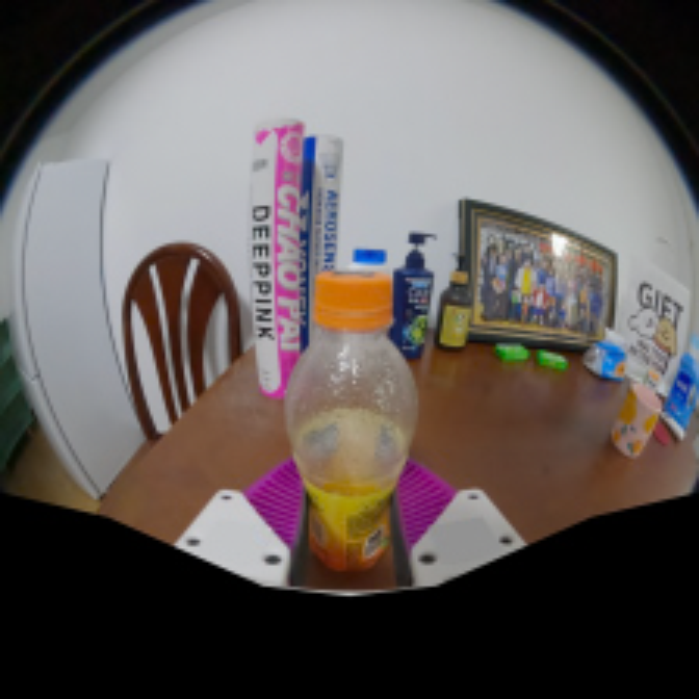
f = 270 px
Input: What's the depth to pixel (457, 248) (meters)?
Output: 0.635 meters.
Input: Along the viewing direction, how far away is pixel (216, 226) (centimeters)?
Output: Around 63.0 centimeters.
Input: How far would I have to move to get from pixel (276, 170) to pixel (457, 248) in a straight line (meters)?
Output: 0.517 meters
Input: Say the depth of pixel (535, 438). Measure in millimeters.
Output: It's 307 millimeters away.
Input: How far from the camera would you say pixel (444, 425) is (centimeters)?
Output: I'd estimate 34.9 centimeters.
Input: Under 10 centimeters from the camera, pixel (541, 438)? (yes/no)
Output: No.
